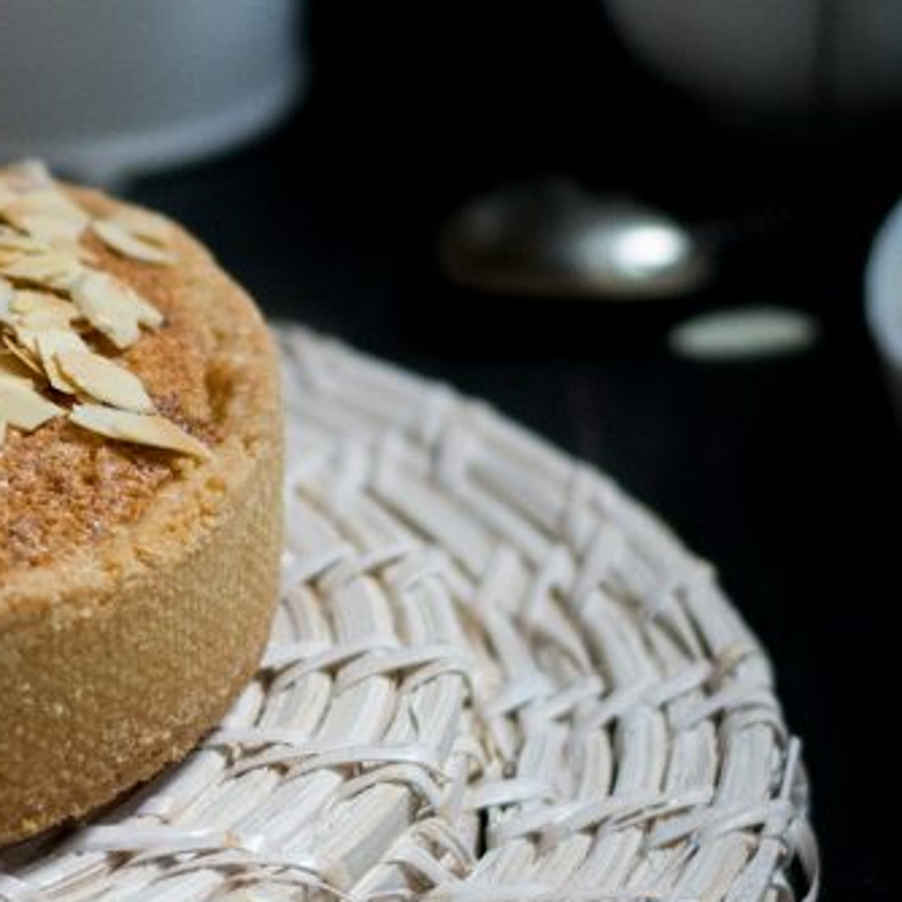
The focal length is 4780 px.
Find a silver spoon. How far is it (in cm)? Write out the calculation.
Location: (571, 244)
Opposite edges: (441, 233), (714, 255)
Apparent size = √((714 − 441)² + (255 − 233)²) = 274 px
Physical size ≈ 4.8 cm
Distance = focal length × physical size ÷ apparent size = 4780 × 4.8 ÷ 274 = 83.7 cm
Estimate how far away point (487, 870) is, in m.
0.667
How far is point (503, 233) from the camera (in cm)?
83.6
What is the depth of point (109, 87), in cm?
88.7
